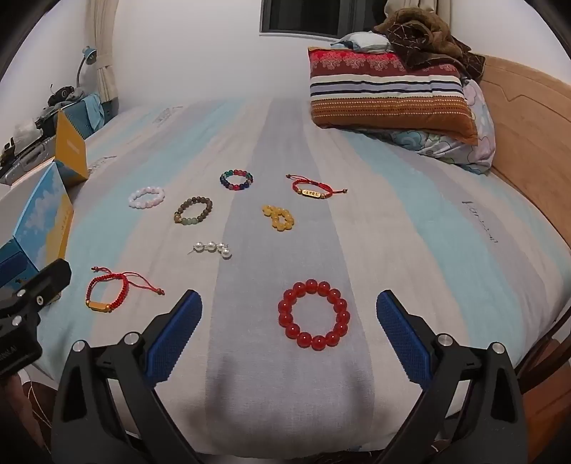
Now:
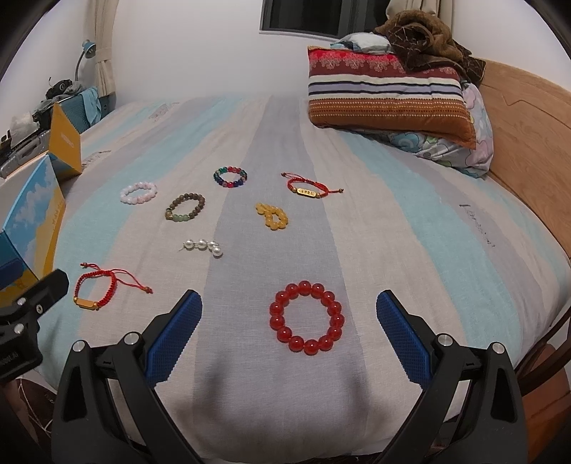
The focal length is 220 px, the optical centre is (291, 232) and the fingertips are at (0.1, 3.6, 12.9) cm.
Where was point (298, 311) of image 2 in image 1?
[306, 308]
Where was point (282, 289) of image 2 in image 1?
[290, 287]
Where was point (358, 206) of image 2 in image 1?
[361, 206]
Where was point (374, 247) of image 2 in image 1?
[377, 246]
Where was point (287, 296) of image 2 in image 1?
[295, 294]
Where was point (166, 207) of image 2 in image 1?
[175, 211]
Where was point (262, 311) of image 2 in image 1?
[270, 310]
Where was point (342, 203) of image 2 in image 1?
[346, 203]
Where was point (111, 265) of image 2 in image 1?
[122, 268]
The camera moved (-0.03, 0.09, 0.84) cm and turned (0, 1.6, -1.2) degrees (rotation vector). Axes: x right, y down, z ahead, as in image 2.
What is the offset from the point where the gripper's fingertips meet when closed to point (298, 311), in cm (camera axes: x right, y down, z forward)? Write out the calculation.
In image 1: (306, 308)
Lens distortion: small
With the camera's turn undone = (306, 308) rotated by (0, -1.6, 1.2) degrees = (298, 308)
Parallax in y = 308 - 311 = -3 px, too small to triangulate
Estimated depth ≈ 20.0 cm
Right of the camera ≈ 0.7 cm
Down from the camera ≈ 7.4 cm
From the fingertips = (right, down, depth) - fingertips = (0.7, 7.4, 20.0) - (0.1, 3.6, 12.9) = (0.6, 3.8, 7.1) cm
Is that point where the fingertips would close? no
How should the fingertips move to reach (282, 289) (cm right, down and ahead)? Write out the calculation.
In image 1: (290, 287)
Lens distortion: small
With the camera's turn undone = (290, 287) rotated by (0, -1.6, 1.2) degrees = (283, 287)
Parallax in y = 287 - 289 = -2 px, too small to triangulate
Estimated depth ≈ 21.7 cm
Right of the camera = (x - centre x) * depth / focal length = (282 - 291) * 21.7 / 220 = -0.9 cm
Down from the camera = (y - centre y) * depth / focal length = (289 - 232) * 21.7 / 220 = 5.6 cm
From the fingertips = (right, down, depth) - fingertips = (-0.9, 5.6, 21.7) - (0.1, 3.6, 12.9) = (-1.0, 2.0, 8.8) cm
Is that point where the fingertips would close? no
